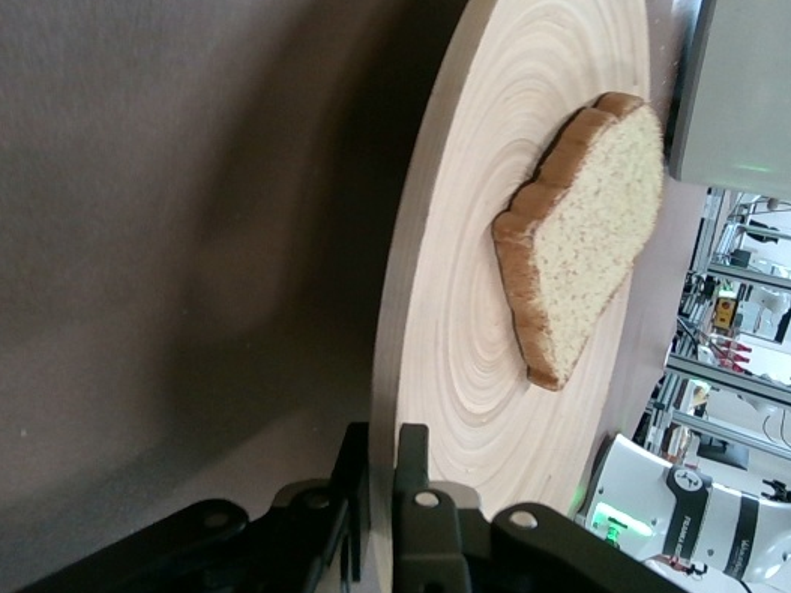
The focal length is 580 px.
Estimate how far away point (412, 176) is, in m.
0.135
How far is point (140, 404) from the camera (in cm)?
13.7
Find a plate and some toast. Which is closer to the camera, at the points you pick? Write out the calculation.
Plate: pixel (476, 192), depth ≈ 21.8 cm
Toast: pixel (589, 240), depth ≈ 28.6 cm
Compare the depths: 21.8 < 28.6
Closer: plate
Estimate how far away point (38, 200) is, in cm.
10.7
